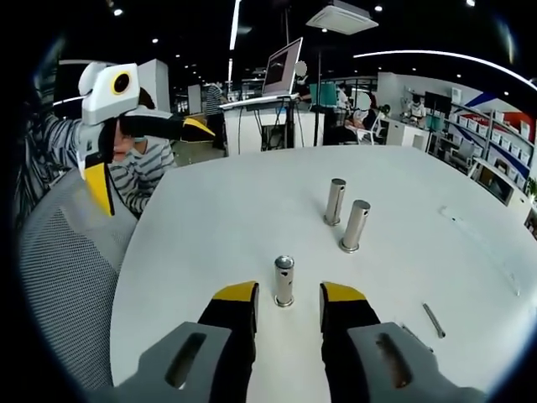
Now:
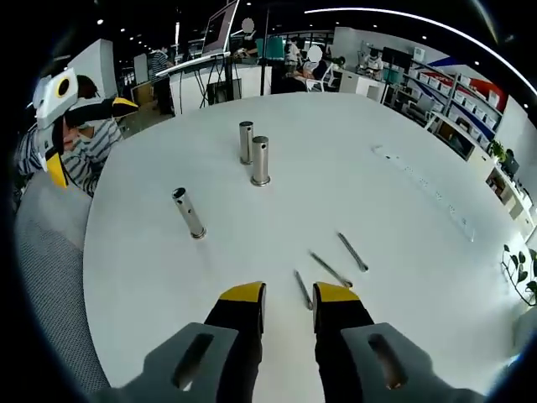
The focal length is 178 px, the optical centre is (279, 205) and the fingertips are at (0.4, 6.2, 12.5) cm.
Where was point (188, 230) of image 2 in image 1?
[273, 296]
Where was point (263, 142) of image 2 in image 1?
[366, 208]
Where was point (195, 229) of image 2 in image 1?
[284, 298]
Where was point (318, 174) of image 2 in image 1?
[401, 241]
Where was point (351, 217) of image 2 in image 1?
[434, 288]
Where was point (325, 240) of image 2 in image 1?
[412, 311]
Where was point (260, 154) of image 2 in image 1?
[360, 219]
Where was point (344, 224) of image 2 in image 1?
[428, 294]
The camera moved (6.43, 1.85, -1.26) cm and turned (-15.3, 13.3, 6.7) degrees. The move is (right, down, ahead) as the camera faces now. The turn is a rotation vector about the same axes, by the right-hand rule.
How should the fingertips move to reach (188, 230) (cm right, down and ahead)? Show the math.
Match in image 1: (273, 296)
Lens distortion: too large to triangulate
Depth ≈ 18.2 cm
Right of the camera ≈ -10.4 cm
Down from the camera ≈ 2.8 cm
Offset = (right, down, depth) − fingertips = (-10.4, 2.8, 18.2) − (0.4, 6.2, 12.5) = (-10.8, -3.4, 5.7) cm
Between the fingers? no
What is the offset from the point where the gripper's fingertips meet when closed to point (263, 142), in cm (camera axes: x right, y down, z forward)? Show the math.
Match in image 1: (366, 208)
Lens distortion: too large to triangulate
Depth ≈ 19.0 cm
Right of the camera ≈ -1.8 cm
Down from the camera ≈ -7.1 cm
Offset = (right, down, depth) − fingertips = (-1.8, -7.1, 19.0) − (0.4, 6.2, 12.5) = (-2.2, -13.3, 6.5) cm
Between the fingers? no
